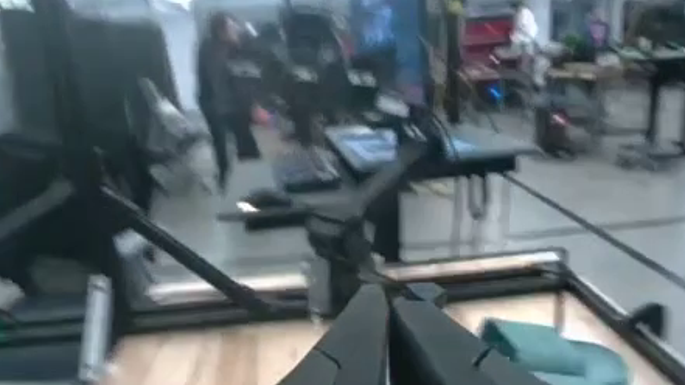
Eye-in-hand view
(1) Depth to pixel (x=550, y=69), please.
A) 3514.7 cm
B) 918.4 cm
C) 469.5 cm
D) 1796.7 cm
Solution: C
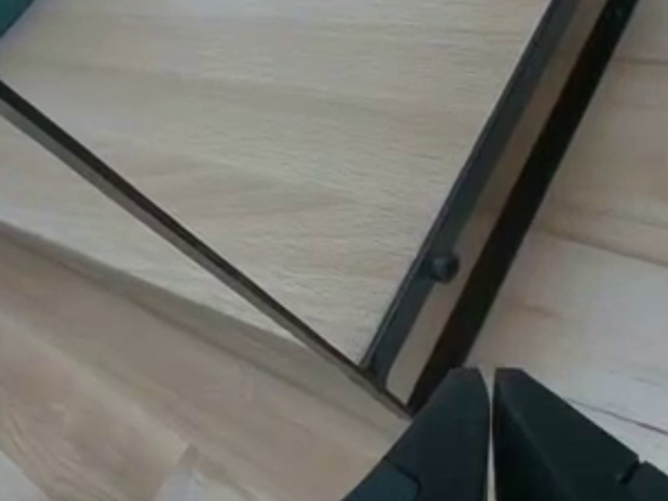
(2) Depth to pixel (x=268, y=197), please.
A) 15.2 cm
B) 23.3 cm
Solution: B
